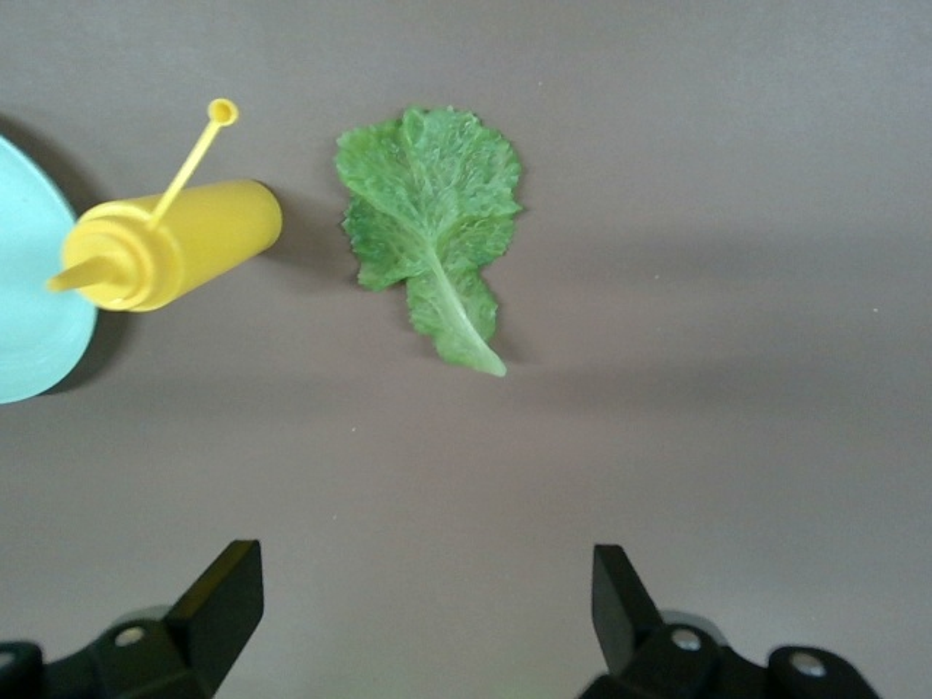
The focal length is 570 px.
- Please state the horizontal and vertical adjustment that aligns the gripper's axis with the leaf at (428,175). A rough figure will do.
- 0.01 metres to the left, 0.15 metres up
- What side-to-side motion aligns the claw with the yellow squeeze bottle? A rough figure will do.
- 0.12 metres to the left
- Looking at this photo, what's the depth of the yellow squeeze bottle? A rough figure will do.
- About 0.23 metres
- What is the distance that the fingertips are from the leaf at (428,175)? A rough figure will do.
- About 0.24 metres
